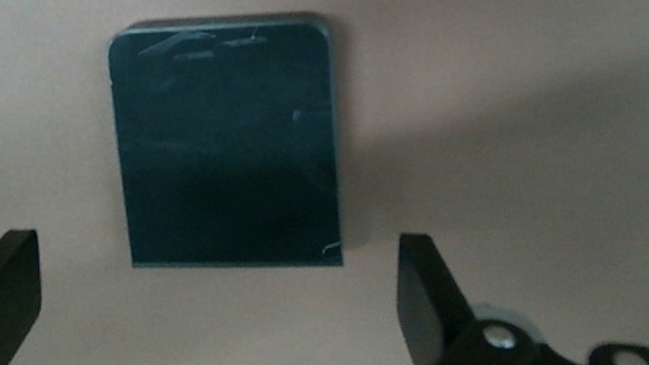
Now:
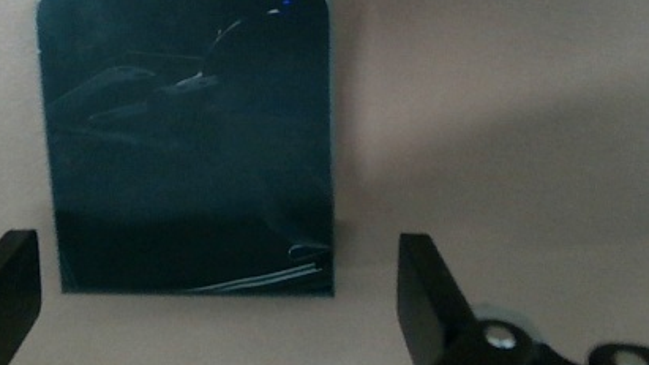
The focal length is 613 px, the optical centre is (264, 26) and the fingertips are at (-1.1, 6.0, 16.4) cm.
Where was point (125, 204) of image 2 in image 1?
[177, 197]
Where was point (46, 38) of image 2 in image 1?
[116, 73]
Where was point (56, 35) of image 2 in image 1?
[123, 70]
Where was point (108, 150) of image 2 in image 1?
[164, 156]
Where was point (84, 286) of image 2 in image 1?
[145, 261]
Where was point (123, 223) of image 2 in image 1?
[176, 211]
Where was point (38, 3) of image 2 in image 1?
[109, 46]
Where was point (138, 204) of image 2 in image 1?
[187, 197]
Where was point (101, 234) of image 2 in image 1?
[159, 221]
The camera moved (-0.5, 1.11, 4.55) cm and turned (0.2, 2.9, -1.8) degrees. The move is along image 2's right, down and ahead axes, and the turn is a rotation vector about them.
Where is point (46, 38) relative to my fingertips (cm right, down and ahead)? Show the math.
Same point in image 1: (116, 73)
Lens distortion: small
With the camera's turn undone = (116, 73) rotated by (-0.2, -2.9, 1.8) degrees = (81, 71)
Shift in x = 81 - 46 = 35 px
Pixels from centre = 81 - 264 = -183 px
Depth = (focal length × move right - pixels from centre × move ahead) / shift = (613 × (-0.5) - (-183) × 4.55) / 35 = (-306.5 - (-832.65)) / 35 = 526.15 / 35 = 15.0 cm
Right of the camera = (x - centre x) × depth / focal length = (46 - 264) × 15.0 / 613 = -5.3 cm
Down from the camera = (y - centre y) × depth / focal length = (38 - 26) × 15.0 / 613 = 0.3 cm
From the fingertips = (right, down, depth) - fingertips = (-5.3, 0.3, 15.0) - (-1.1, 6.0, 16.4) = (-4.2, -5.7, -1.4) cm
Between the fingers? no
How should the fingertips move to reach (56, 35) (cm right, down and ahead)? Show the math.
Same point in image 1: (123, 70)
Lens distortion: small
With the camera's turn undone = (123, 70) rotated by (-0.2, -2.9, 1.8) degrees = (89, 68)
Shift in x = 89 - 56 = 33 px
Pixels from centre = 89 - 264 = -175 px
Depth = (focal length × move right - pixels from centre × move ahead) / shift = (613 × (-0.5) - (-175) × 4.55) / 33 = (-306.5 - (-796.25)) / 33 = 489.75 / 33 = 14.8 cm
Right of the camera = (x - centre x) × depth / focal length = (56 - 264) × 14.8 / 613 = -5.0 cm
Down from the camera = (y - centre y) × depth / focal length = (35 - 26) × 14.8 / 613 = 0.2 cm
From the fingertips = (right, down, depth) - fingertips = (-5.0, 0.2, 14.8) - (-1.1, 6.0, 16.4) = (-3.9, -5.8, -1.6) cm
Between the fingers? no
